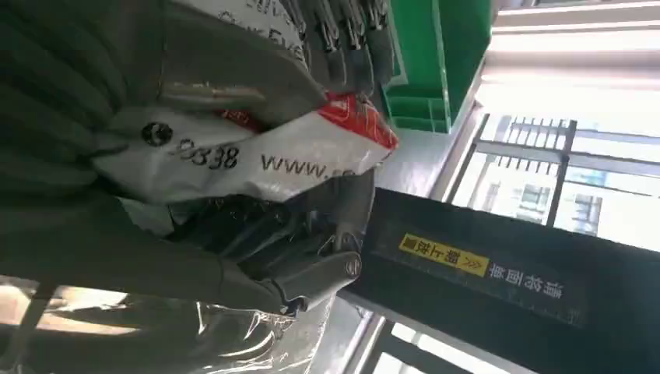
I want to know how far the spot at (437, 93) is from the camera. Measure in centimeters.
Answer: about 51.2 cm
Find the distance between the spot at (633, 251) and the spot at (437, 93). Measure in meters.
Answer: about 0.315 m
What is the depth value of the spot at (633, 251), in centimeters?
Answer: about 29.1 cm
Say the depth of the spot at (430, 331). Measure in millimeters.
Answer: about 317 mm
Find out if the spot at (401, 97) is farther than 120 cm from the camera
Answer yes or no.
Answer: no
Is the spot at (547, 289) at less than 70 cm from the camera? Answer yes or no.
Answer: yes
